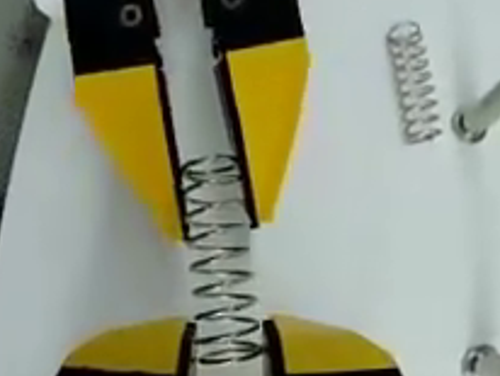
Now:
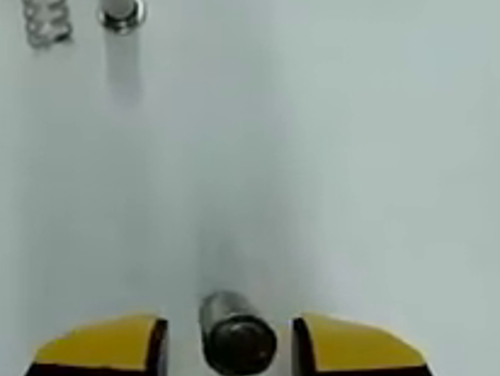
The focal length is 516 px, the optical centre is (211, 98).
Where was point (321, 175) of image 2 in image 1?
out of view
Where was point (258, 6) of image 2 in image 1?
out of view
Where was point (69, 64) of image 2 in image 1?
[426, 164]
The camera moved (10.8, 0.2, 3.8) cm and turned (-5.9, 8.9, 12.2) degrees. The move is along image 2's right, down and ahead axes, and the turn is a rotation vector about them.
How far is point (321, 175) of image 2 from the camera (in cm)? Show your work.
Same point in image 1: out of view, so can't triangulate
Depth by eye ≈ 16.5 cm
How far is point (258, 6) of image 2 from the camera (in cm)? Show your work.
Same point in image 1: out of view, so can't triangulate
Depth by eye ≈ 18.2 cm
